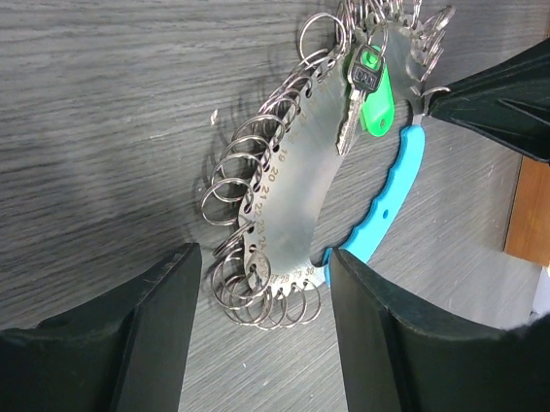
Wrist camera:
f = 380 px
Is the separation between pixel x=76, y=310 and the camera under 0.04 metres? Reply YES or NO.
NO
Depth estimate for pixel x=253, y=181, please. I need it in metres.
0.158 metres
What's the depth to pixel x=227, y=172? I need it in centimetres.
15.3 centimetres
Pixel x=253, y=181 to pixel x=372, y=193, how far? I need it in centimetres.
9.7 centimetres
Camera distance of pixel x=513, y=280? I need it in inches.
20.7 inches
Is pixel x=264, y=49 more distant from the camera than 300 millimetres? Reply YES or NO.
NO
